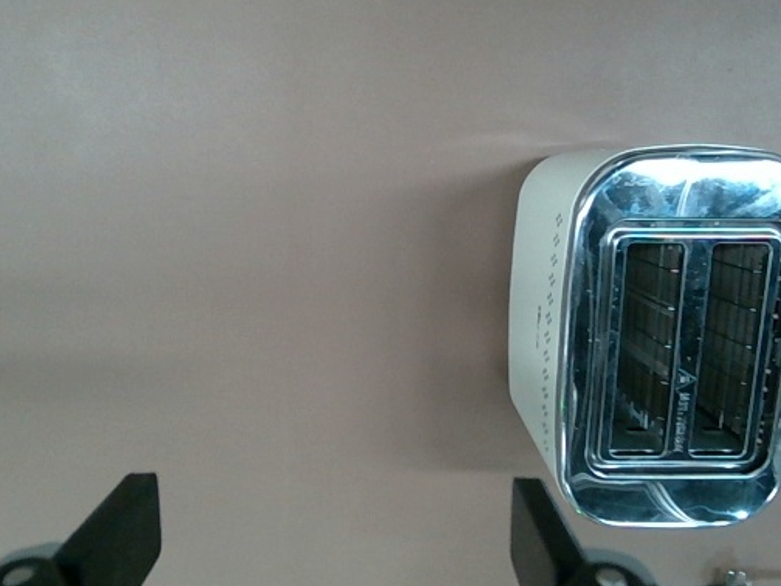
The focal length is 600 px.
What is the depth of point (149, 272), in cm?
54.2
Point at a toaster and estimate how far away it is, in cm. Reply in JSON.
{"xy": [664, 262], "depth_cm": 37.4}
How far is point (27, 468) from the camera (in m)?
0.577
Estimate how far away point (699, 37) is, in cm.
50.5
